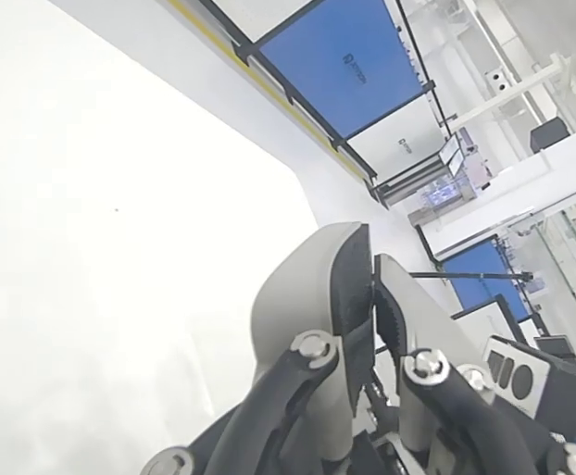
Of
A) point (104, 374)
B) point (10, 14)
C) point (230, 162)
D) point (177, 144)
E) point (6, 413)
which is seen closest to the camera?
point (6, 413)

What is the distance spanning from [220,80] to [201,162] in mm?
1656

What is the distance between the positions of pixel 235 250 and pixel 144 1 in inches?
64.24

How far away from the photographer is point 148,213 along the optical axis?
0.410 metres

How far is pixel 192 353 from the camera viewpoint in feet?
1.217

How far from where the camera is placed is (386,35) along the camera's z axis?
2.439m

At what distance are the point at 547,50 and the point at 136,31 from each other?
4.607 metres

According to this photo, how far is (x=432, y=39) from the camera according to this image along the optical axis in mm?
4763

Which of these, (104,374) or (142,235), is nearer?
(104,374)

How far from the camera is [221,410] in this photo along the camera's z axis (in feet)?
1.195

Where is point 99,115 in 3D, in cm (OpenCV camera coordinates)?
(-16.4, -10.8, 41.5)

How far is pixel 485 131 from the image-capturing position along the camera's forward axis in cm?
454.4

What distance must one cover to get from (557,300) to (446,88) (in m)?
2.763

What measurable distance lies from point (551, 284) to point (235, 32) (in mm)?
4215

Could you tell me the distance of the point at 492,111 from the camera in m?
4.490

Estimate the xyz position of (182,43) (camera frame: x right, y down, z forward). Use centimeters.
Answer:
(-42.2, -80.1, 187.8)

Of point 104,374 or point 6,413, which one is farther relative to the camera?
point 104,374

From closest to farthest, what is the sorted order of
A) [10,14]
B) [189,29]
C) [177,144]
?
[10,14] → [177,144] → [189,29]

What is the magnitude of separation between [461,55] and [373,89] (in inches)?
100.82

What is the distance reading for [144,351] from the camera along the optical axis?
13.10 inches

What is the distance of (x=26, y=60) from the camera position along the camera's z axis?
37.5 centimetres

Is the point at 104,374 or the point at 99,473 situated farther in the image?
the point at 104,374

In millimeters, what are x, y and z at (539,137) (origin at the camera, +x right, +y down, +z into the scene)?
(2072, -836, 3195)
